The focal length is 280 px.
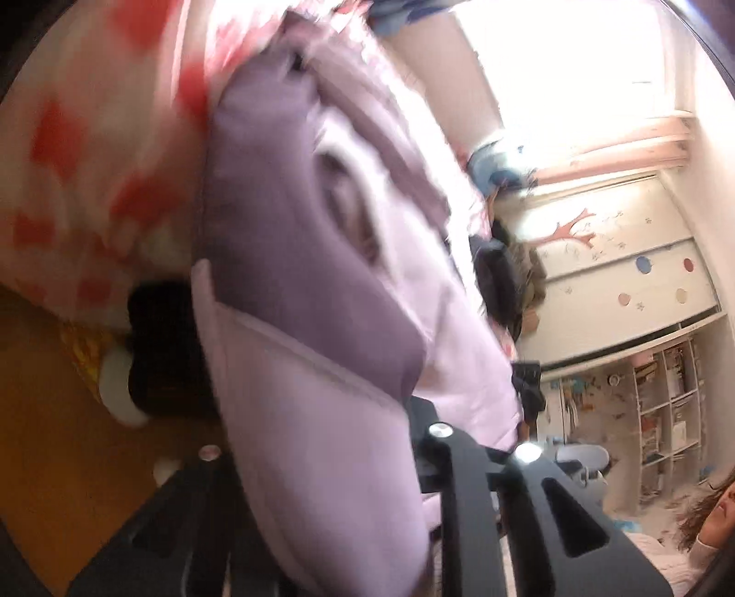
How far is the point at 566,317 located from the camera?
1.582 meters

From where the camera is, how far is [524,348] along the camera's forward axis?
171.6cm

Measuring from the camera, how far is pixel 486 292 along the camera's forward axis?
42.19 inches

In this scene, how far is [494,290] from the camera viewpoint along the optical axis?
3.455 ft

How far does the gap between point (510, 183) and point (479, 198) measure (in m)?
0.358

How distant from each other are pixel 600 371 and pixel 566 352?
1.787 ft

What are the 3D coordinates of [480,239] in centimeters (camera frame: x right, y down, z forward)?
(47.8, -29.2, 111.9)

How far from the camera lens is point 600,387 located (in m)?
1.601

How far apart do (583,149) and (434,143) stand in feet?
4.025

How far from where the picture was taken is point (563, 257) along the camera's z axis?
64.36 inches

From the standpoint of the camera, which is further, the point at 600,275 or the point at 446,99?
the point at 600,275

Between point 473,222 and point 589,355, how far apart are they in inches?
47.22

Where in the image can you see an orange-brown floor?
(42, 436)

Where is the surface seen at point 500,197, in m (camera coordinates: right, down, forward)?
(0.921, -0.770, 1.703)

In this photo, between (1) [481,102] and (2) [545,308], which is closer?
(1) [481,102]

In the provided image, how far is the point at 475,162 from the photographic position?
1450 mm

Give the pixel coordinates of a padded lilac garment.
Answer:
(294, 257)

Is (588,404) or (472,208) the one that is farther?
(588,404)

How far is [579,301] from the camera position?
5.086ft
